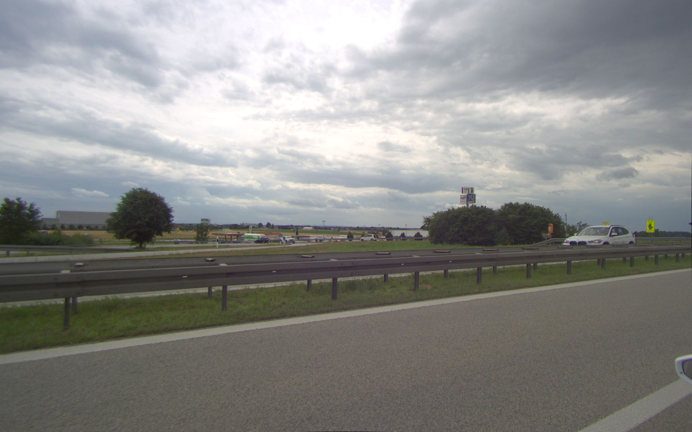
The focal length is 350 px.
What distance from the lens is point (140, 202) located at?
42996mm

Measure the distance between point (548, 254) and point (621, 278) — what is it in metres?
1.99

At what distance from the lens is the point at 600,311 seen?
589 centimetres

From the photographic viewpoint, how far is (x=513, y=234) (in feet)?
157

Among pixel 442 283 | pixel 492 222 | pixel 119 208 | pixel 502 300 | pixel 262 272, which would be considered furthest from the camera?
pixel 492 222

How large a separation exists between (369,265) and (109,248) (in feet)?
77.4

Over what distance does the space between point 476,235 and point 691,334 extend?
44.3 meters

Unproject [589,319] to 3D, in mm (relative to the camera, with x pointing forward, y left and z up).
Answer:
(5433, -3689, -1480)

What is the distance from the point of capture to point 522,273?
10369 millimetres

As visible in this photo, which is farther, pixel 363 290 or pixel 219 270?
pixel 363 290

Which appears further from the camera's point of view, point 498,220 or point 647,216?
point 647,216

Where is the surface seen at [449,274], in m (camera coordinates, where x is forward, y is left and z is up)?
(9.78, -2.80, -1.49)

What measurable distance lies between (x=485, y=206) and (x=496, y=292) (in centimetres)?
4345

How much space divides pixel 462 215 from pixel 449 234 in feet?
10.0

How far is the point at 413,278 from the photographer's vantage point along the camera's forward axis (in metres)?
7.66

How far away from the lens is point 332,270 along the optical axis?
628 centimetres

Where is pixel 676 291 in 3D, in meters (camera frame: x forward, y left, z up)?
(7.72, -7.13, -1.53)

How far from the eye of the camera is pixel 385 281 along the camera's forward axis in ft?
26.6

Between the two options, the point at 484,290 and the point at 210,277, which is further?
the point at 484,290

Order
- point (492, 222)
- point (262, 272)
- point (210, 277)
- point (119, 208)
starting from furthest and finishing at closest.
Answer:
1. point (492, 222)
2. point (119, 208)
3. point (262, 272)
4. point (210, 277)

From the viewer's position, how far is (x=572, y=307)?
6084 mm

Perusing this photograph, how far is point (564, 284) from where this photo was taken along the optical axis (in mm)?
8402

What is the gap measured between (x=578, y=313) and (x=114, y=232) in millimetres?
48616
